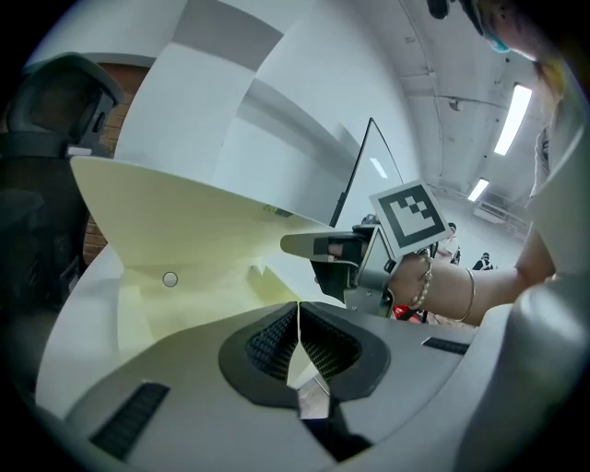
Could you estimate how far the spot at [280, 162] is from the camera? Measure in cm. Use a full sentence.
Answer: The distance between the lens and the spot at [280, 162] is 79.9 cm.
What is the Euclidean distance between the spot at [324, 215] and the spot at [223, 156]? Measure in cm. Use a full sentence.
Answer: The 3D distance between the spot at [324, 215] and the spot at [223, 156] comes to 90.6 cm.
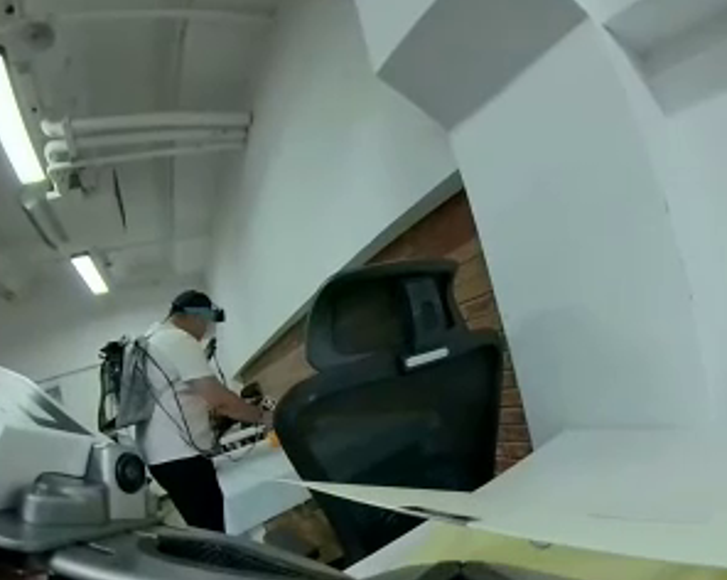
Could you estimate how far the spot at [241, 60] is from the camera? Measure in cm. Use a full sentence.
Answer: The distance between the lens and the spot at [241, 60] is 240.0 cm.
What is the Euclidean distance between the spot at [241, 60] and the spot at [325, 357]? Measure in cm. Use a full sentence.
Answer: The 3D distance between the spot at [241, 60] and the spot at [325, 357] comes to 252.5 cm.
